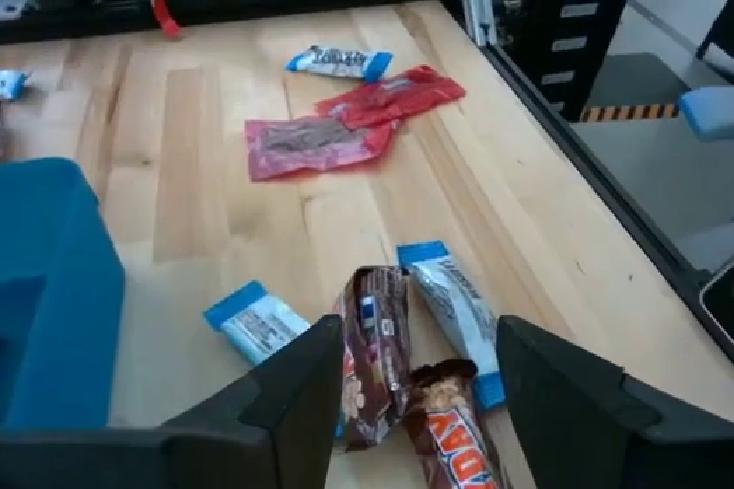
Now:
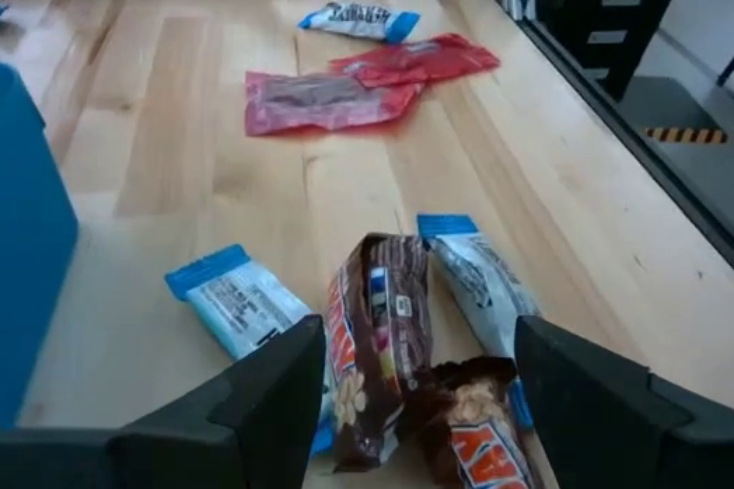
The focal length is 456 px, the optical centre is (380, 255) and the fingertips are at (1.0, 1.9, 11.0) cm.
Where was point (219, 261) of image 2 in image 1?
[243, 296]
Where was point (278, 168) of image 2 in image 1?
[280, 209]
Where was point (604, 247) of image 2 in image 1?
[553, 259]
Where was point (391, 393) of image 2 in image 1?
[381, 393]
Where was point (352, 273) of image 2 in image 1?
[347, 302]
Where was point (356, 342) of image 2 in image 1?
[354, 357]
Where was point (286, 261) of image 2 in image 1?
[295, 291]
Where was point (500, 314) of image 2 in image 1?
[463, 325]
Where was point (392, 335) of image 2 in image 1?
[380, 350]
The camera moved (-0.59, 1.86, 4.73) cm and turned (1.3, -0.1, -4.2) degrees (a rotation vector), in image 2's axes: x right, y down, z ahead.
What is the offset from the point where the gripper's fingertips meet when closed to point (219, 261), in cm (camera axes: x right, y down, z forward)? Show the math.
Same point in image 1: (243, 296)
Lens distortion: small
Without the rotation = (243, 296) rotated by (-1.3, 0.1, 4.2) degrees = (241, 296)
Parallax in y = 296 − 261 = 35 px
Pixels from centre = 296 − 255 = 41 px
Depth = (focal length × move down − pixels from centre × move ahead) / parallax = (456 × 1.86 − 41 × 4.73) / 35 = (848.16 − 193.93) / 35 = 654.23 / 35 = 18.7 cm
Right of the camera = (x − centre x) × depth / focal length = (219 − 380) × 18.7 / 456 = -6.6 cm
Down from the camera = (y − centre y) × depth / focal length = (261 − 255) × 18.7 / 456 = 0.2 cm
Offset = (right, down, depth) − fingertips = (-6.6, 0.2, 18.7) − (1.0, 1.9, 11.0) = (-7.6, -1.7, 7.7) cm
Between the fingers? no
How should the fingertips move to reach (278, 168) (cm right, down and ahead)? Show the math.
Same point in image 1: (280, 209)
Lens distortion: small
Without the rotation = (280, 209) rotated by (-1.3, 0.1, 4.2) degrees = (284, 212)
Parallax in y = 212 − 168 = 44 px
Pixels from centre = 212 − 255 = -43 px
Depth = (focal length × move down − pixels from centre × move ahead) / parallax = (456 × 1.86 − (-43) × 4.73) / 44 = (848.16 − (-203.39)) / 44 = 1051.55 / 44 = 23.9 cm
Right of the camera = (x − centre x) × depth / focal length = (278 − 380) × 23.9 / 456 = -5.3 cm
Down from the camera = (y − centre y) × depth / focal length = (168 − 255) × 23.9 / 456 = -4.6 cm
Offset = (right, down, depth) − fingertips = (-5.3, -4.6, 23.9) − (1.0, 1.9, 11.0) = (-6.3, -6.5, 12.9) cm
Between the fingers? no
